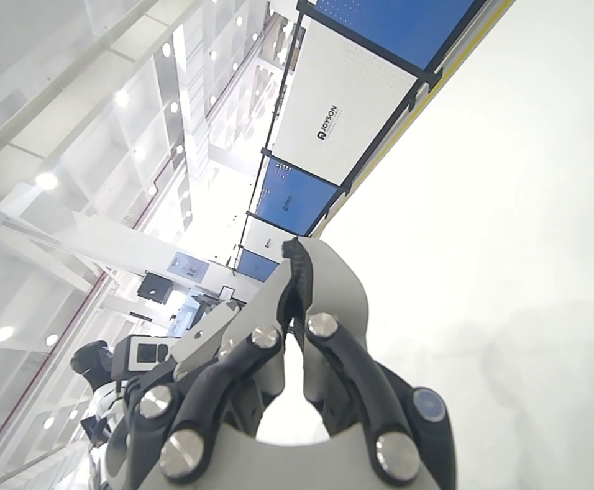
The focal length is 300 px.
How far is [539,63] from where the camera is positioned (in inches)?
8.20

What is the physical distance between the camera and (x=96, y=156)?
6589 mm

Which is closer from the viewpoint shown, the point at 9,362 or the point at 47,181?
the point at 47,181

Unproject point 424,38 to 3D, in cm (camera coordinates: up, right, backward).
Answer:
(138.8, 87.3, -197.8)

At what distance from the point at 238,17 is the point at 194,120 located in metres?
3.480

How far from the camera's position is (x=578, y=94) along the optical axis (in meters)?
0.166

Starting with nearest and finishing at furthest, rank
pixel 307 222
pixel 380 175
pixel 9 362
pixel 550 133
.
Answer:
pixel 550 133
pixel 380 175
pixel 307 222
pixel 9 362

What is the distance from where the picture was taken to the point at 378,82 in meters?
2.260

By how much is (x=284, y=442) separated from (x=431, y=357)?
28.7cm

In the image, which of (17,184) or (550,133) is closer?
(550,133)

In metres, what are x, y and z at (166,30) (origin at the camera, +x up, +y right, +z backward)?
(4.936, -2.995, -6.821)

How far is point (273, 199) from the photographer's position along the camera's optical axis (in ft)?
12.395

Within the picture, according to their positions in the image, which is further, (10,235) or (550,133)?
(10,235)

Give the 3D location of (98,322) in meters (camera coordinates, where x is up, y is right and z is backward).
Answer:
(-2.142, -5.413, -7.551)

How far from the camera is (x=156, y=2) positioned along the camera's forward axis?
272.91 inches

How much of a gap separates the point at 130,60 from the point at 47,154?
9.041 feet

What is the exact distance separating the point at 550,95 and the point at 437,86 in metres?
2.228

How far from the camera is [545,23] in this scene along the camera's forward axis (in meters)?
0.219

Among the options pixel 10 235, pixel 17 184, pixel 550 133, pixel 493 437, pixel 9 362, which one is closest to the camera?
pixel 493 437

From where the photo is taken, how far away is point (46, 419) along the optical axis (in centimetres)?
704.9

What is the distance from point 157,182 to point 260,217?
5.528m

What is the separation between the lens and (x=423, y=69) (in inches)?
83.30

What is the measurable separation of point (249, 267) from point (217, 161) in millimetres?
4388
